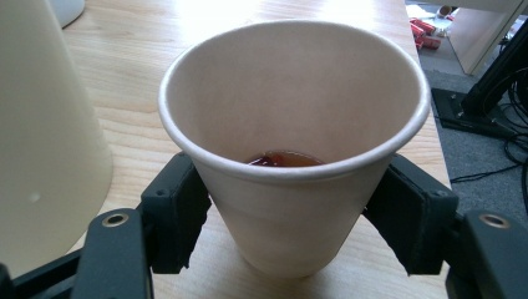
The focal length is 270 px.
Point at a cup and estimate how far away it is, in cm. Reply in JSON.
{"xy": [306, 87], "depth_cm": 9.7}
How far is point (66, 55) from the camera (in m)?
0.116
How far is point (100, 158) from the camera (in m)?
0.145
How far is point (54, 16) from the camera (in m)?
0.109
